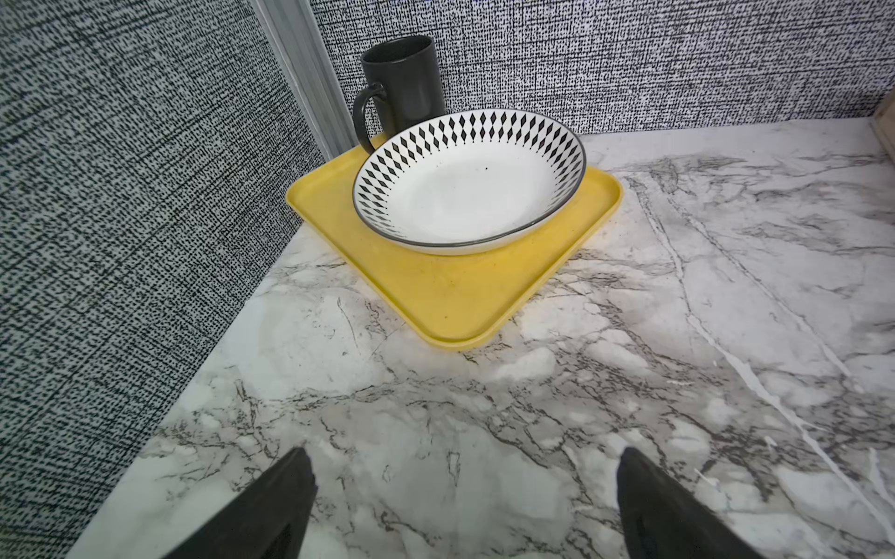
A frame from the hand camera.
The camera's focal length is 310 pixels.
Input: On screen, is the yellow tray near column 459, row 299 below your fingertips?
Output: No.
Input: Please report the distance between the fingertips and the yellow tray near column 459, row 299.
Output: 5 inches.
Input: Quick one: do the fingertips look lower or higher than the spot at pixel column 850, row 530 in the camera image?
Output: In the camera image, the fingertips appear higher than the spot at pixel column 850, row 530.
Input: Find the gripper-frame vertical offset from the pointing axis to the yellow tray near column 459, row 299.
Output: Down 1 inch.
